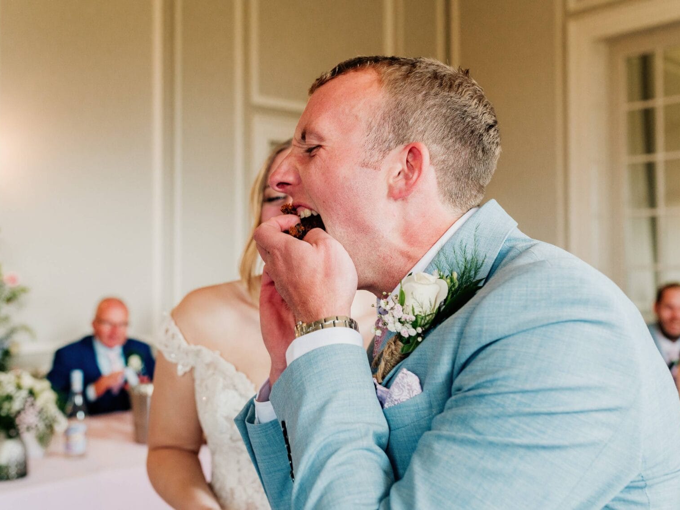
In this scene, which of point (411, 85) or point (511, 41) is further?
point (511, 41)

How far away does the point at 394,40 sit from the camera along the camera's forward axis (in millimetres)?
6307

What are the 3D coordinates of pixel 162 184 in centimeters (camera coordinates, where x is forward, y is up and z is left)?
(511, 54, 134)

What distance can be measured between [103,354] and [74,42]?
2.17 m

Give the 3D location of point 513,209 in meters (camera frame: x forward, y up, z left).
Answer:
(5.91, 0.40, -1.51)

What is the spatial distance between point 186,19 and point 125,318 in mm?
2335

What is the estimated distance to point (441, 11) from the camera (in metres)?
6.56

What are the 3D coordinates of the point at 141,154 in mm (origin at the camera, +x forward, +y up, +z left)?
(5022, 747, 1473)

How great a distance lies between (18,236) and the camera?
14.8 ft

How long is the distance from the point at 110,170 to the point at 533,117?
11.4 ft

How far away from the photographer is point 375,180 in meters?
1.11

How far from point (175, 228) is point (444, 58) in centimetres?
322

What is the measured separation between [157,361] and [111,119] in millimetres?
3400

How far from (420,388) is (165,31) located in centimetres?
480

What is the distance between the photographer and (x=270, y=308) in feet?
3.80

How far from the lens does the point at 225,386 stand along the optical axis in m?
1.86

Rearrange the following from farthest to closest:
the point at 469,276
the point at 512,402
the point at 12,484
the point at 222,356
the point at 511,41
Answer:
the point at 511,41 > the point at 12,484 > the point at 222,356 > the point at 469,276 > the point at 512,402

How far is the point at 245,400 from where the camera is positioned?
1.85m

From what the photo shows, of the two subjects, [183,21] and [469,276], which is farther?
[183,21]

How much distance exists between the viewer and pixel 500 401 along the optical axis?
2.59ft

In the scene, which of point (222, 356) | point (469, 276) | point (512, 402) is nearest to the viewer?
point (512, 402)

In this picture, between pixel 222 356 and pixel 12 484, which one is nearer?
pixel 222 356

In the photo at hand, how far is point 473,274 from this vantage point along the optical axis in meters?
1.01
